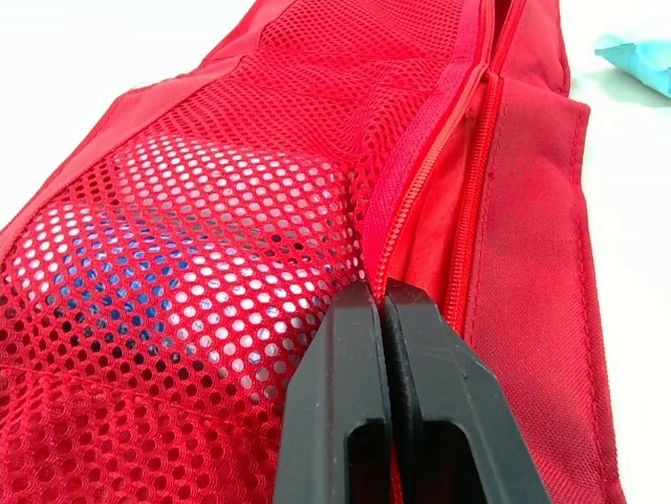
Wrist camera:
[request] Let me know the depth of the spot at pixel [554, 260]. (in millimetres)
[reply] It's roughly 116 mm from the lens.
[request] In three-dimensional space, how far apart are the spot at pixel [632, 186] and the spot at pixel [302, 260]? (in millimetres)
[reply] It's about 120 mm.
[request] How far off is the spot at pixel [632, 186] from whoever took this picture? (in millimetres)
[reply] Depth: 142 mm.
